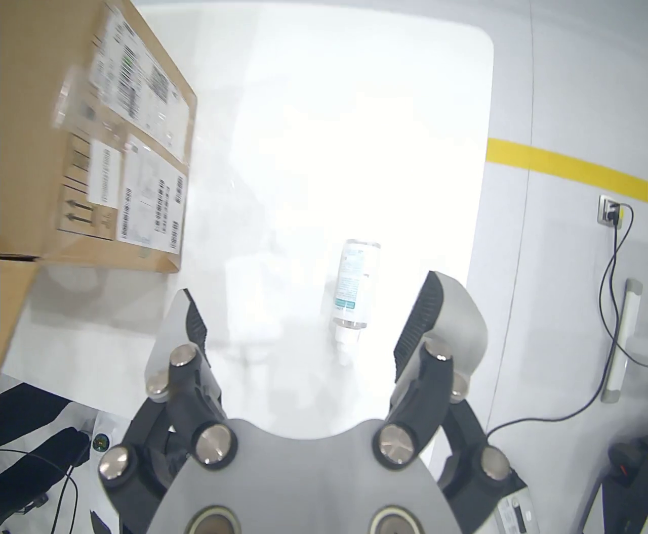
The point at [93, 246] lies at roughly 195 millimetres from the camera.
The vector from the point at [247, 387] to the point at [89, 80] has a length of 342 millimetres.
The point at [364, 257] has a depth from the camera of 269 millimetres.
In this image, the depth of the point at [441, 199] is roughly 306 millimetres.
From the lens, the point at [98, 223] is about 197 millimetres away.
